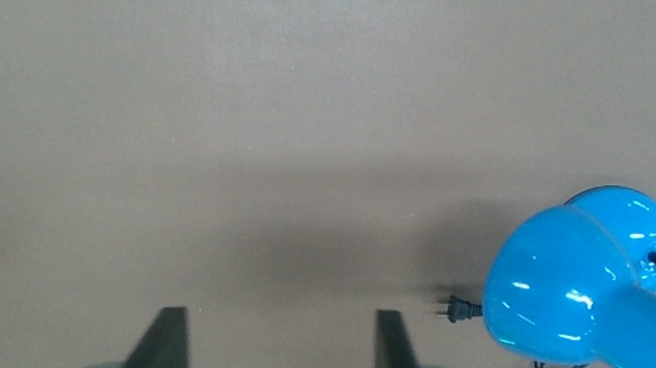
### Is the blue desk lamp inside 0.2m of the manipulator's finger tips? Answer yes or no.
no

